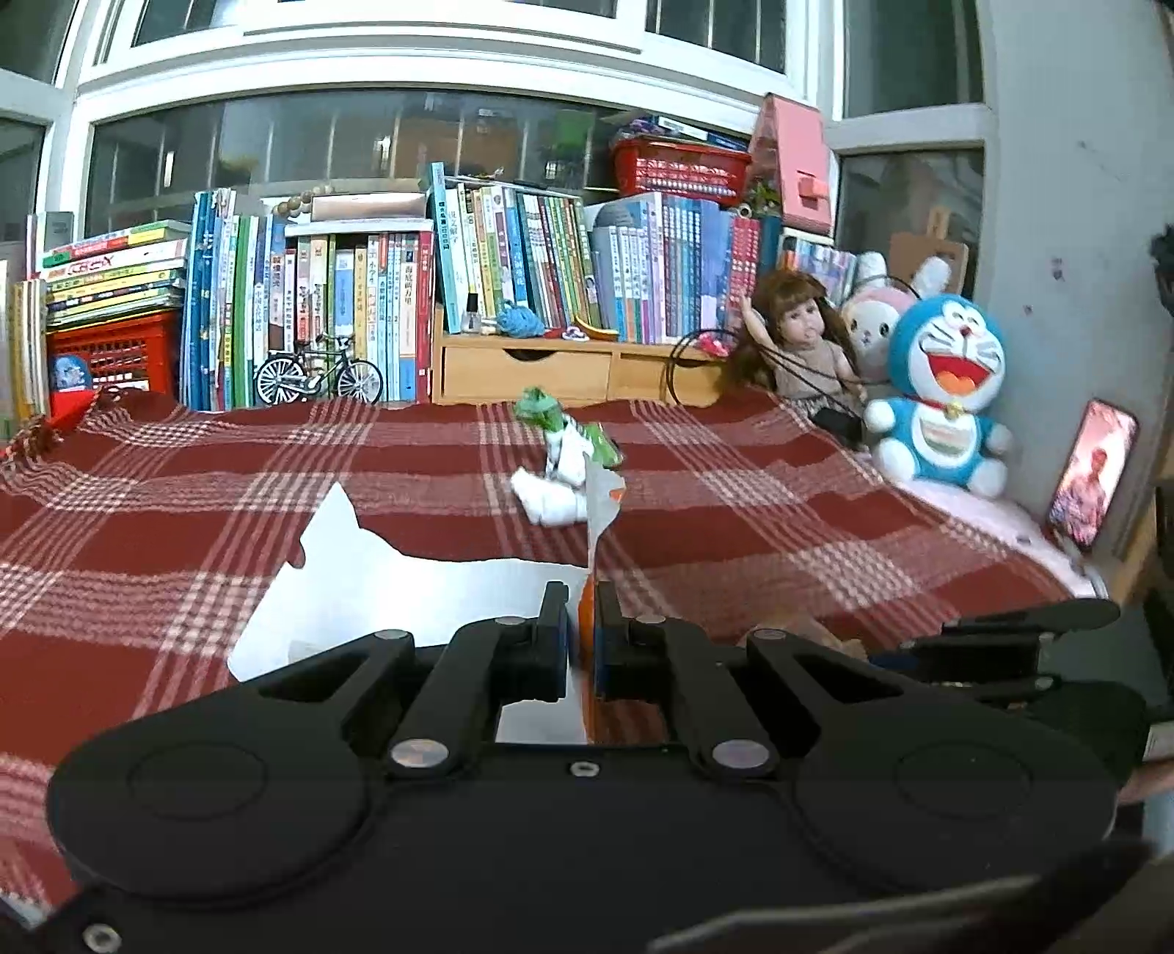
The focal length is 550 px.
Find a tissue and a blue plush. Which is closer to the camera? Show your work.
Tissue: pixel (547, 503), depth ~ 39.7 cm
Blue plush: pixel (943, 390), depth ~ 55.2 cm
Comparison: 39.7 < 55.2
Answer: tissue
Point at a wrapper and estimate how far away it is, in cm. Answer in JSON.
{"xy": [569, 437], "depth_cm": 45.4}
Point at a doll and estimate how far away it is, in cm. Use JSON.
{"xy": [804, 338], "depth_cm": 70.8}
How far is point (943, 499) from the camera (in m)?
0.53
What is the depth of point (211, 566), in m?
0.29
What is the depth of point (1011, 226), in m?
0.53
